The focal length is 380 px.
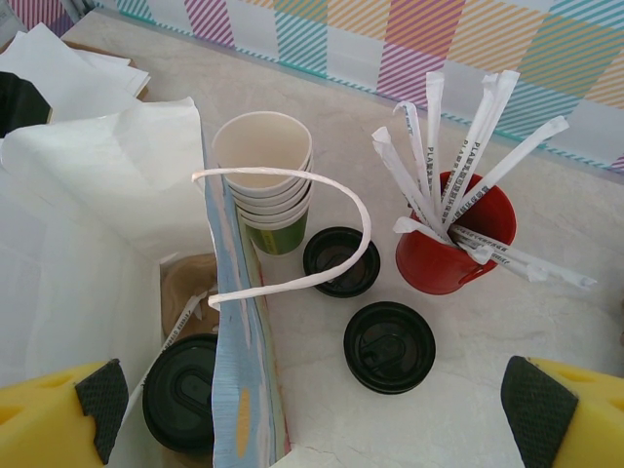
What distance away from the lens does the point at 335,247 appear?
0.469 metres

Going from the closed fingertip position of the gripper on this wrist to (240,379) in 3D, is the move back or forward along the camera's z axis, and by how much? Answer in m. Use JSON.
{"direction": "forward", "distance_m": 0.083}

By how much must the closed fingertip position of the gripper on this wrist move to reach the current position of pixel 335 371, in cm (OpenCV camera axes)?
(2.9, 11.3, 32.0)

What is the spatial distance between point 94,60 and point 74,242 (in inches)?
15.87

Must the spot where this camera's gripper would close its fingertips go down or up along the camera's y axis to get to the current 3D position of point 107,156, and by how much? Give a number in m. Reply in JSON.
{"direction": "up", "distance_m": 0.088}

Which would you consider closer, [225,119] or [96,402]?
[96,402]

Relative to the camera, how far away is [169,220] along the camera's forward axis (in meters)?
0.344

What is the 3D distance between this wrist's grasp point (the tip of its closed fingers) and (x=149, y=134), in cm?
21.0

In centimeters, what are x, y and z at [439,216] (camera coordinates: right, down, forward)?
(13.6, -1.9, 39.4)

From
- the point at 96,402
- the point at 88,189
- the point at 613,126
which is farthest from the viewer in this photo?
the point at 613,126

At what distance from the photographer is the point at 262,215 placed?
1.179 feet

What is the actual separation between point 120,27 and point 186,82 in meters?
0.202

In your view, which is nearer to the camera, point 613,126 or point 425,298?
point 425,298

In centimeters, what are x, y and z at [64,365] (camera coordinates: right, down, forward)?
(-15.8, 8.5, 24.7)

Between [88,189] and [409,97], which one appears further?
[409,97]

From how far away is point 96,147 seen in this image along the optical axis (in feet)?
0.812

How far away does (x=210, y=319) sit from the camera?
1.441ft

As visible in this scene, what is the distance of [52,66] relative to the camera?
0.554 m

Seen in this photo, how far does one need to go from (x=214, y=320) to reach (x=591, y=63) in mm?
525

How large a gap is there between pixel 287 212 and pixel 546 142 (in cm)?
42.5

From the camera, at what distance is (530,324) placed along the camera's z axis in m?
0.430

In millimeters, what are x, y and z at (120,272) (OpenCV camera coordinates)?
(-168, 33, 342)

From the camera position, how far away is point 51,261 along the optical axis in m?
0.254

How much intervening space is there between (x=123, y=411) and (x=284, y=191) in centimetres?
25.0

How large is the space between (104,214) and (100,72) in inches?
13.31

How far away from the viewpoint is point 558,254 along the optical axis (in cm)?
46.6

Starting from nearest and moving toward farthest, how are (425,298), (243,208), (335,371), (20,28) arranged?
(243,208)
(335,371)
(425,298)
(20,28)
